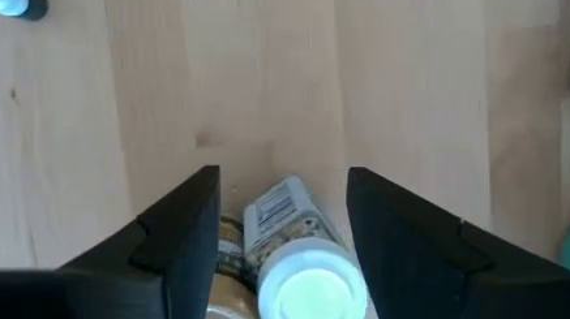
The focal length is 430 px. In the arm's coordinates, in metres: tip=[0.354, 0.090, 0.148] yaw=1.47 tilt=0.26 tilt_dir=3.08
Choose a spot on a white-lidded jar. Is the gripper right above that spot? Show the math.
White-lidded jar: at (299, 264)
Spot straight below the gripper: (268, 118)
Gap right in the picture ≈ 0.010 m
Gap up in the picture ≈ -0.047 m
Picture right, in the arm's axes = (cos(yaw), sin(yaw)) = (cos(1.47), sin(1.47)) = (0.101, 0.995)
Picture up, in the arm's axes = (-sin(yaw), cos(yaw)) = (-0.995, 0.101)
Move = gap right × picture right + gap up × picture up = 0.010 × (0.101, 0.995) + (-0.047) × (-0.995, 0.101) = (0.048, 0.005) m
Target = tip + move = (0.354, 0.090) + (0.048, 0.005) = (0.402, 0.095) m
Length of the move = √(0.048² + 0.005²) = 0.048 m
Lined up (within 0.02 m)? 0.048 ≥ 0.02, so no
